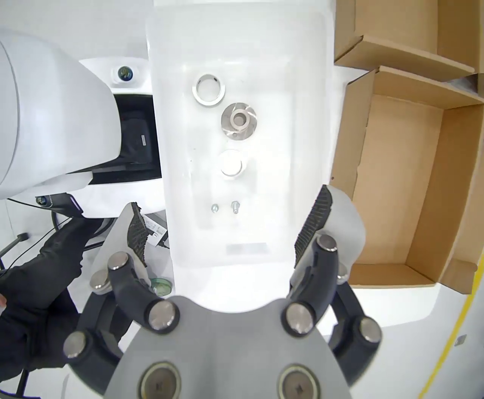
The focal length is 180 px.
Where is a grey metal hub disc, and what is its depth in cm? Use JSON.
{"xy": [239, 120], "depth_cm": 26.7}
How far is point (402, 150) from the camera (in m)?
0.298
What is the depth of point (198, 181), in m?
0.305
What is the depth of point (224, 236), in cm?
32.7
